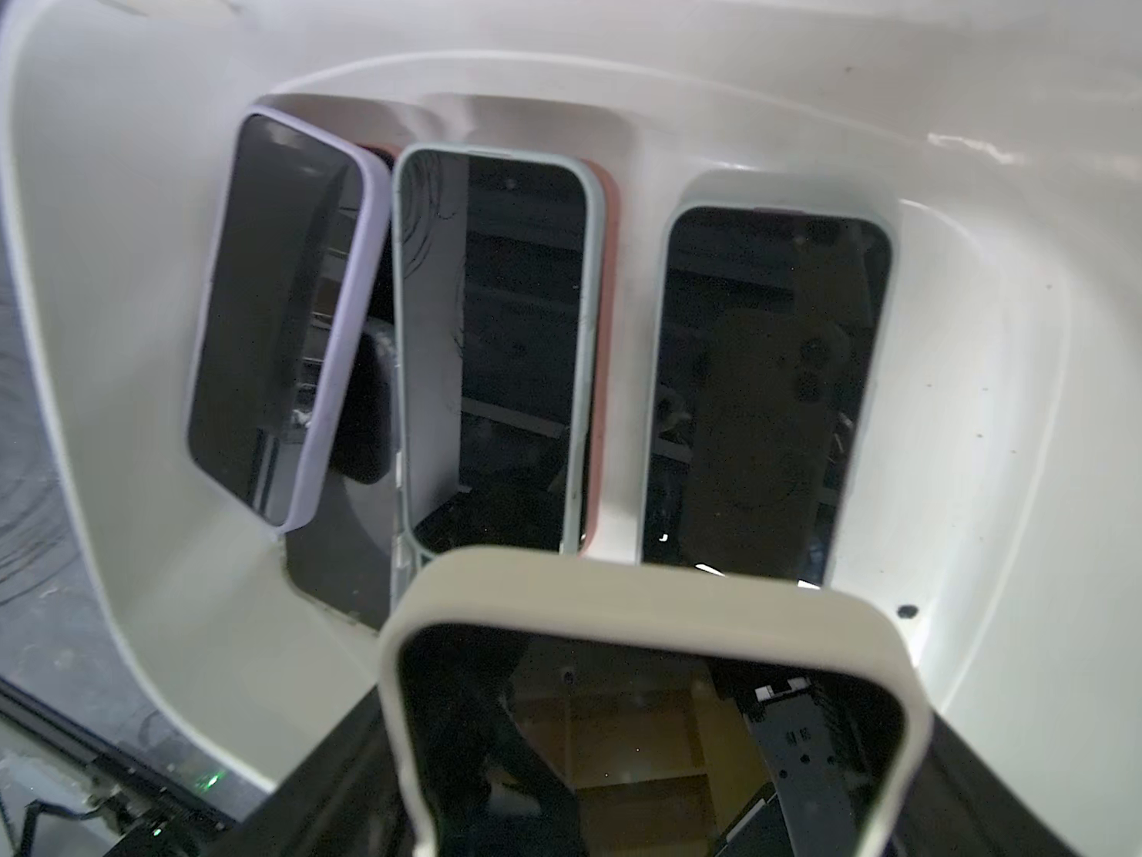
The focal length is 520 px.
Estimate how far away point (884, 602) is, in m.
0.19
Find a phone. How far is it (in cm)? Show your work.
Position in the image: (304, 223)
Edge pixels: (241, 501), (323, 131)
Span in pixels = √((323 - 241)² + (501 - 131)²) = 379 px
Real span ≈ 14.9 cm
Distance from the camera = focal length · real span / span in pixels = 520 · 14.9 / 379 = 20.4 cm
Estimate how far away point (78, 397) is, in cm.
20.7
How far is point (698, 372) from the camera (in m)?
0.18
